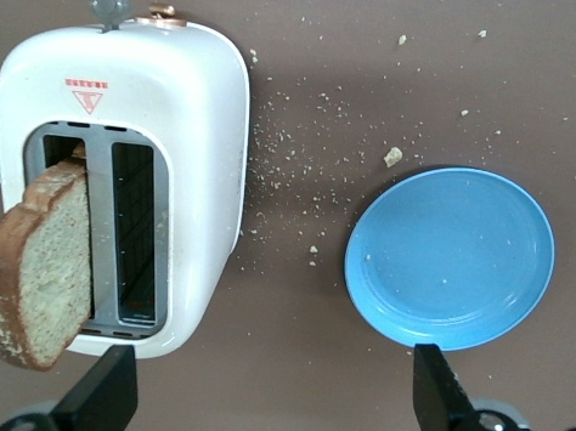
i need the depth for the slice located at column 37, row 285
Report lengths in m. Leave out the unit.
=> 0.249
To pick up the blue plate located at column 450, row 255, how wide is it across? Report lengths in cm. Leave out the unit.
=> 19.7
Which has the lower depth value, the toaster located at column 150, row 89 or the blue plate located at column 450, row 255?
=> toaster
